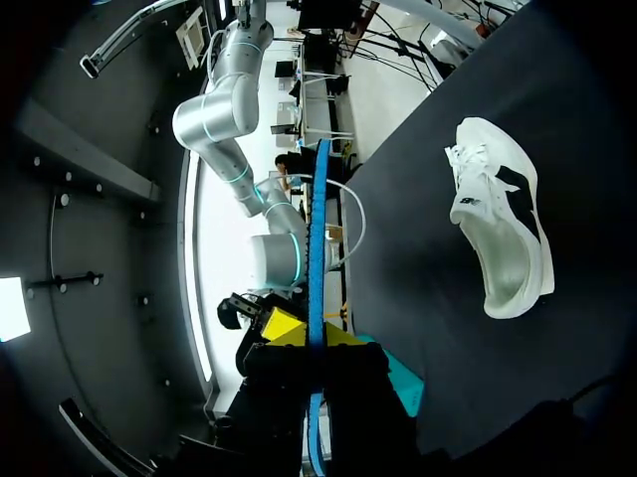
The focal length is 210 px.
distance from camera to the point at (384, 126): 1.89 metres
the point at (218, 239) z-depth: 3.08 metres
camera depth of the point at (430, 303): 0.42 metres
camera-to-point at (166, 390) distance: 2.19 metres
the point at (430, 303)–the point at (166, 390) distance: 4.05 metres
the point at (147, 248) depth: 2.45 metres
